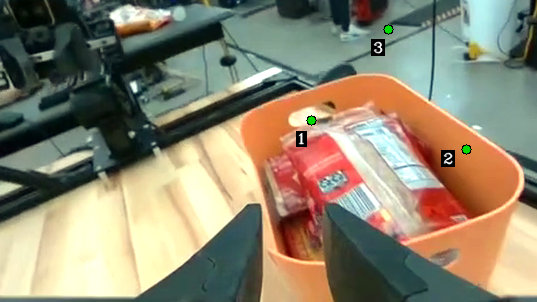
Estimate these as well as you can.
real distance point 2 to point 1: 16.2 cm
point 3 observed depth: 326.6 cm
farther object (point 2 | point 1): point 1
